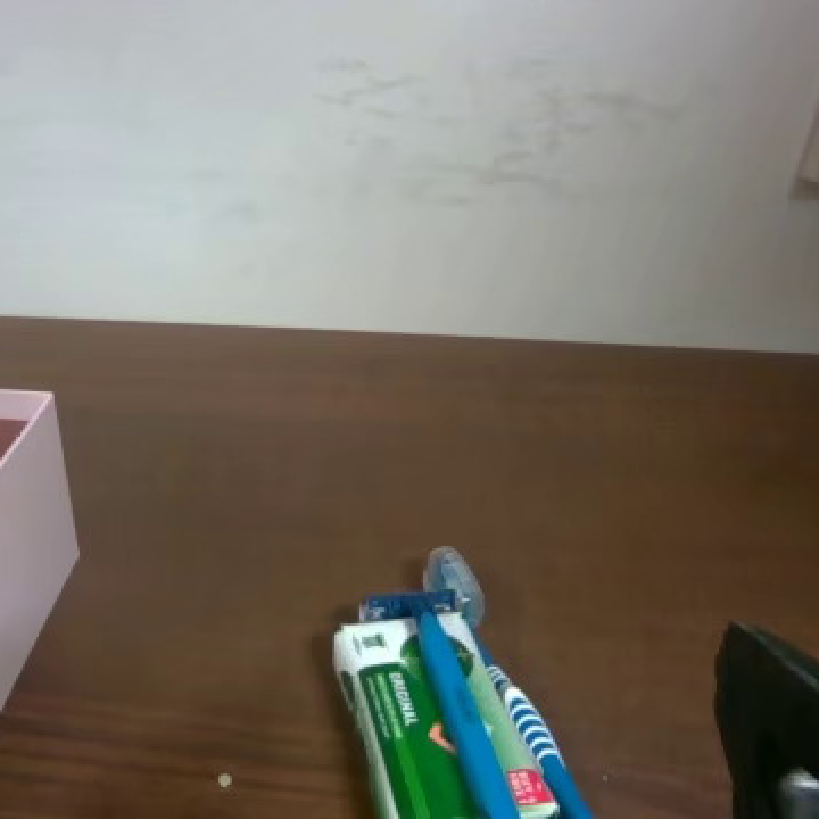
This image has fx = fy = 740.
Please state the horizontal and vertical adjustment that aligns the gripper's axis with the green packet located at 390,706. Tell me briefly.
29 mm right and 134 mm down.
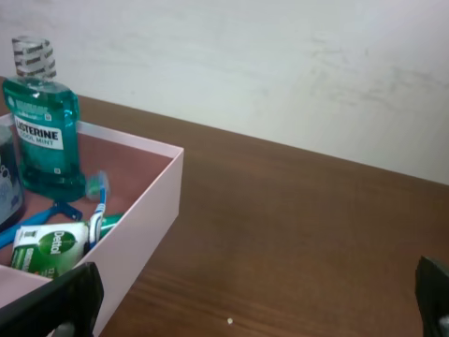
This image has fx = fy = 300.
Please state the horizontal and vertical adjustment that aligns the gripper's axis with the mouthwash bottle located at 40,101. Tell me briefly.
201 mm left and 8 mm up.
